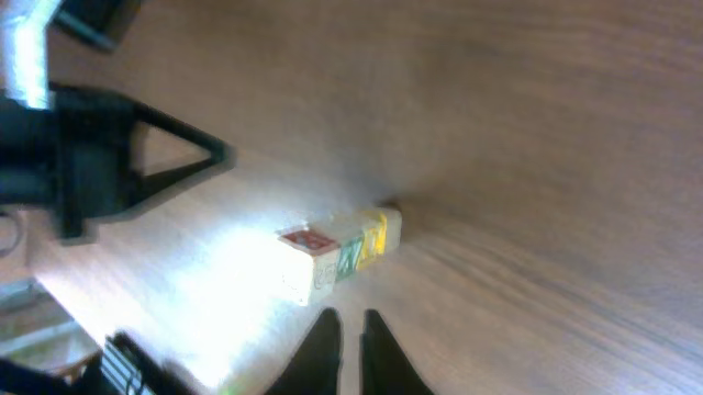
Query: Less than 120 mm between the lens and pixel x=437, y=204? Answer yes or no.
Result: No
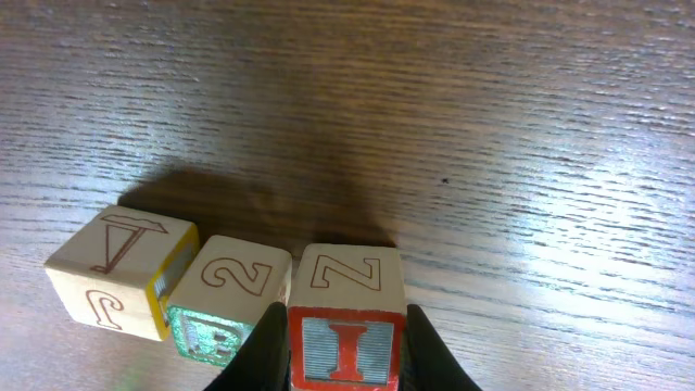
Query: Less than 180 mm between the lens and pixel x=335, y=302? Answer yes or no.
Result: Yes
